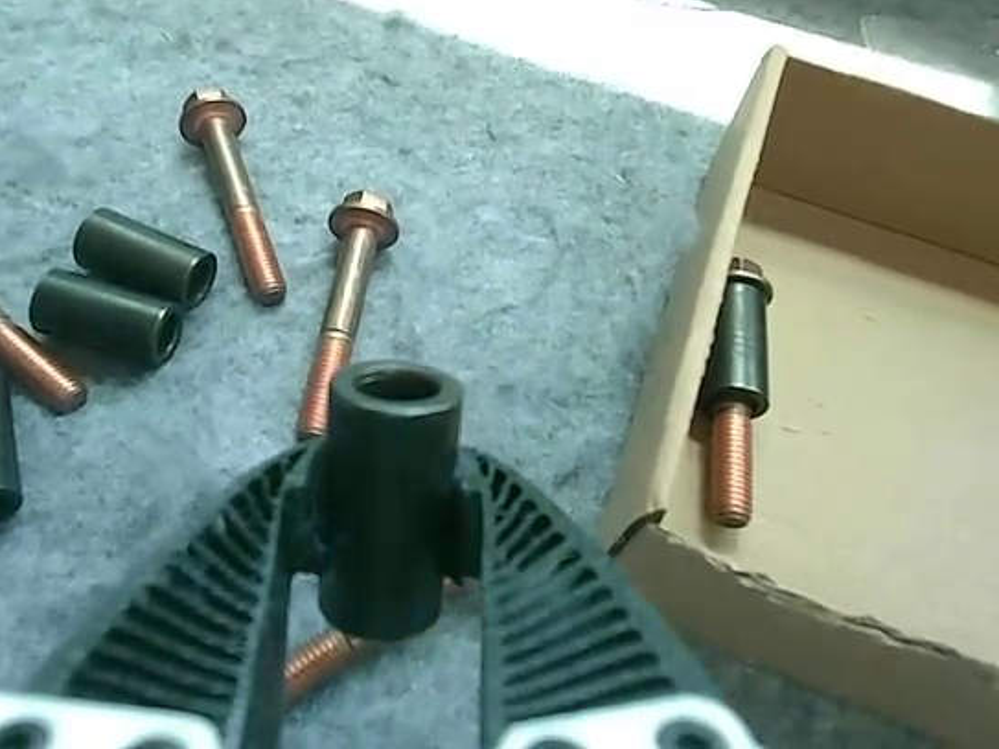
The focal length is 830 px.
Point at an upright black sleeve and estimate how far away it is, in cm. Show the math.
Location: (394, 494)
Edges: (381, 361), (396, 640)
Apparent size = sqrt((396 - 381)^2 + (640 - 361)^2) = 279 px
Physical size: about 4.0 cm
Distance from the camera = focal length * physical size / apparent size = 830 * 4.0 / 279 = 11.9 cm
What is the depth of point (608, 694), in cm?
8.1
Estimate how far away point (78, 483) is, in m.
0.198
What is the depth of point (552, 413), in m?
0.221
